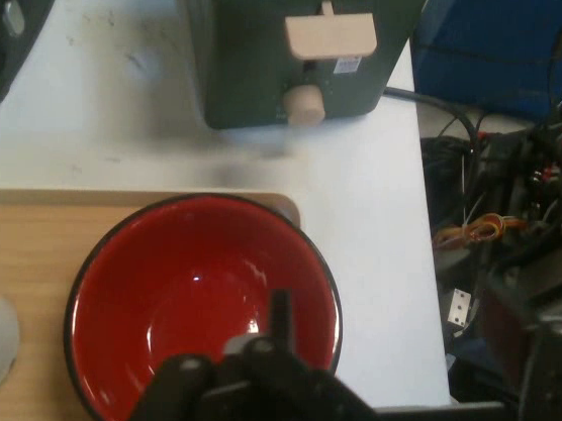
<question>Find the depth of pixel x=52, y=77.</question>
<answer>It's 47 centimetres away.</answer>
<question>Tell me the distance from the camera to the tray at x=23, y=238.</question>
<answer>42 centimetres or so.</answer>
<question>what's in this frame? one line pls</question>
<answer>A wrist-camera view of a red bowl with a dark rim on a wooden tray, with a dark green toaster-like appliance behind it on a white table.</answer>
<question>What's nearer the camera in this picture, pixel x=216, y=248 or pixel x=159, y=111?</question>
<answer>Pixel x=216, y=248, it seems.</answer>
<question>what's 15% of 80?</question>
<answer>It's 12</answer>
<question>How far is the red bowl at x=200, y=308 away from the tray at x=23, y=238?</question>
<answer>Roughly 13 centimetres.</answer>
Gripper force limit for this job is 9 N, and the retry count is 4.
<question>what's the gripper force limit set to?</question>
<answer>The gripper force limit is 9 N.</answer>
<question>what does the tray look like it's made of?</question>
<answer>It looks like light-coloured wood.</answer>
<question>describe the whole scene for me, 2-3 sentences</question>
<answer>A glossy red bowl with a black rim sits on a light wooden tray on a white tabletop, and dark gripper parts reach in from the bottom edge. Behind it is a dark green appliance with a beige lever and knob. Off the right side of the table there's a dark clutter of cables, including a bundle of orange wire.</answer>
